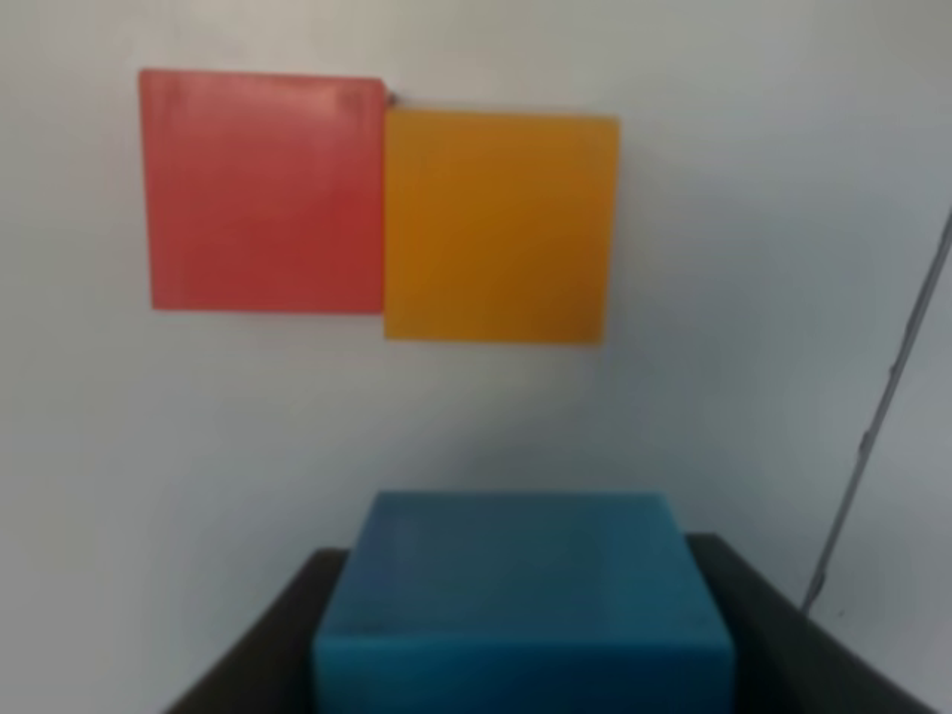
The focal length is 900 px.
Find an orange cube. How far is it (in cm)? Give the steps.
Position in the image: (502, 226)
Edge pixels: (383, 223), (614, 233)
Size in the image = √((614 − 383)² + (233 − 223)²) = 231 px
Actual size ≈ 4.0 cm
Depth = focal length × actual size / size in the image = 900 × 4.0 / 231 = 15.6 cm
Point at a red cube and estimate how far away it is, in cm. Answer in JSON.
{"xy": [265, 192], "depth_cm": 15.5}
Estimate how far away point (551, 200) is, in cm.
15.6
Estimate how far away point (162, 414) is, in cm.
20.0
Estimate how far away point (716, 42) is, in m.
0.183
